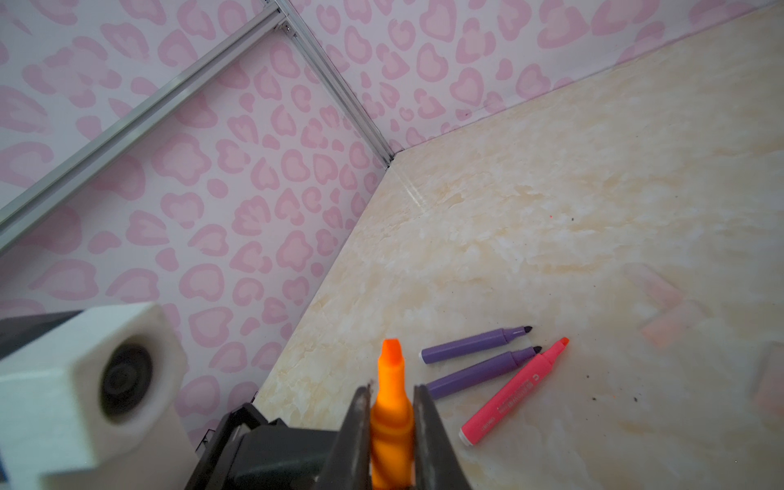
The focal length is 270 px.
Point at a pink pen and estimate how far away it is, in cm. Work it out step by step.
Pixel: (513, 392)
Edges: (463, 441), (568, 338)
Size in the image = √((568 − 463)² + (441 − 338)²) = 147 px
Real size ≈ 12.2 cm
Depth = focal length × real size / size in the image = 270 × 12.2 / 147 = 22.4 cm
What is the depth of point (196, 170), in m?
0.51
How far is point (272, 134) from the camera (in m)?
0.61
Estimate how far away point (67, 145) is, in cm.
40.7
